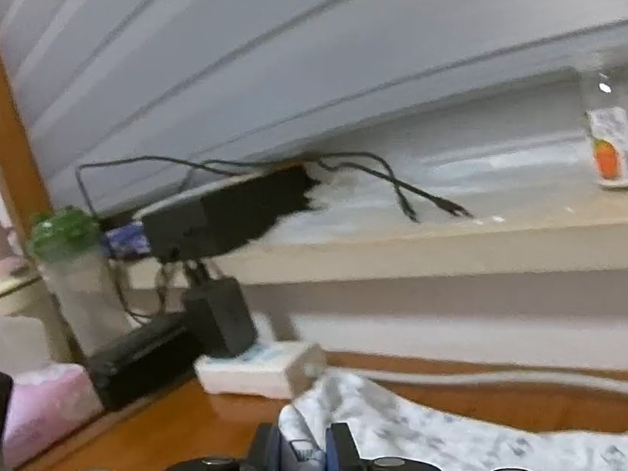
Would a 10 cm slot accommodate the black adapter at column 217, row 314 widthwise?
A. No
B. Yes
B

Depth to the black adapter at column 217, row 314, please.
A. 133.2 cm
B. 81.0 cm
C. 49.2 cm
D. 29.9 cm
C

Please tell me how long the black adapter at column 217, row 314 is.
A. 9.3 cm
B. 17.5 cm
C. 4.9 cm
A

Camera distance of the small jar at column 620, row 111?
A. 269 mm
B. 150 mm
A

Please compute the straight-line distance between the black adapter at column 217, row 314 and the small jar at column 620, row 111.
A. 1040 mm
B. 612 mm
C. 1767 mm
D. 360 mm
D

